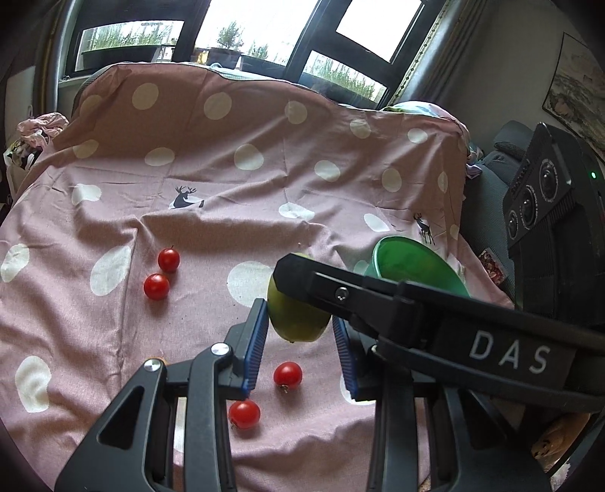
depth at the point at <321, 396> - 20.3 cm.
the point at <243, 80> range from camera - 44.1 cm.
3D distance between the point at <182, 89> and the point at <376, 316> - 57.4 cm.
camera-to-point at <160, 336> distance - 18.8 cm.
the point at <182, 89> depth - 38.2 cm.
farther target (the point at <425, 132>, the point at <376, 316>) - The point at <425, 132>.
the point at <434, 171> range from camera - 58.6 cm.
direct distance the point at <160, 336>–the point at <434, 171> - 73.8 cm.
